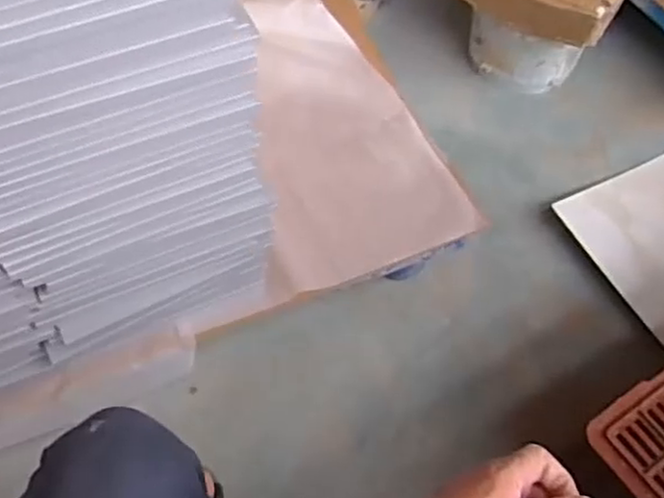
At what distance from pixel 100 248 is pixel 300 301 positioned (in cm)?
33.0

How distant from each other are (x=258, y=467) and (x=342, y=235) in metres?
0.35

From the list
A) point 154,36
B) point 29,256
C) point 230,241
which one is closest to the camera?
point 154,36

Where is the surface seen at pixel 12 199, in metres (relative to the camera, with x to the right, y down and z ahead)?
(-0.285, -0.044, 0.604)

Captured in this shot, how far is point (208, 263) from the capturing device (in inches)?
32.55

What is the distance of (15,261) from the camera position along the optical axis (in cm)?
65.8

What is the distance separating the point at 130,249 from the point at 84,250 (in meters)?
0.06

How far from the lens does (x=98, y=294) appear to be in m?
0.77

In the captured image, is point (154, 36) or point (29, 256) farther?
point (29, 256)

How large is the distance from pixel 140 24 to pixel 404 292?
0.62m

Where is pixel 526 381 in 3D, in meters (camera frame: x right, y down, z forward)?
(0.274, 0.188, 0.969)

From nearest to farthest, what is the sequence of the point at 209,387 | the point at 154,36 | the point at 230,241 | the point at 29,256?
the point at 154,36 → the point at 29,256 → the point at 230,241 → the point at 209,387

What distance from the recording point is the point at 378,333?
1.01 m

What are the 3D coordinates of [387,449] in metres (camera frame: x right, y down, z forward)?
(0.075, 0.272, 0.919)

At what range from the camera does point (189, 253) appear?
80.2 cm

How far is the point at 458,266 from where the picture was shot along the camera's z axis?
3.461 ft

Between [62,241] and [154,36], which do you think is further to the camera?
[62,241]

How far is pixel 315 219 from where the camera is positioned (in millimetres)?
1012

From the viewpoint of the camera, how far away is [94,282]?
2.476 feet

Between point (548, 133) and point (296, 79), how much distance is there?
1.507 feet

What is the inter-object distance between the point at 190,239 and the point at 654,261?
0.71m

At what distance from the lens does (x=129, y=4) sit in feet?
1.68

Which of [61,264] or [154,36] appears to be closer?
[154,36]
